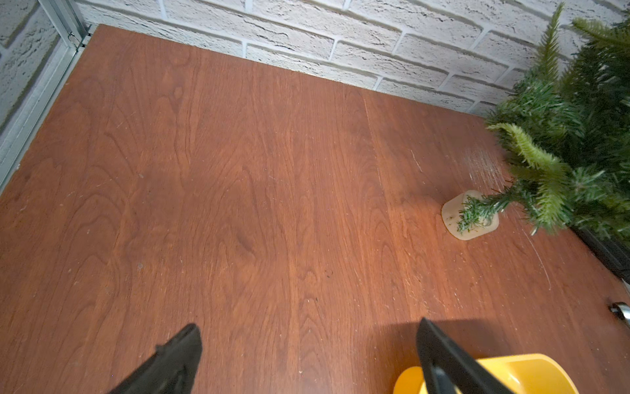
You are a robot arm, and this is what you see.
What's the distance from my viewpoint to the surface at (399, 324)?
(a) 16.6 centimetres
(b) 8.8 centimetres
(c) 31.4 centimetres
c

Which is at a greater distance from the camera, the surface at (466, 59) or the surface at (269, 168)?
(a) the surface at (466, 59)
(b) the surface at (269, 168)
a

What distance separates the surface at (269, 168) from the surface at (226, 148)?
(a) 7.3 centimetres
(b) 12.6 centimetres
a

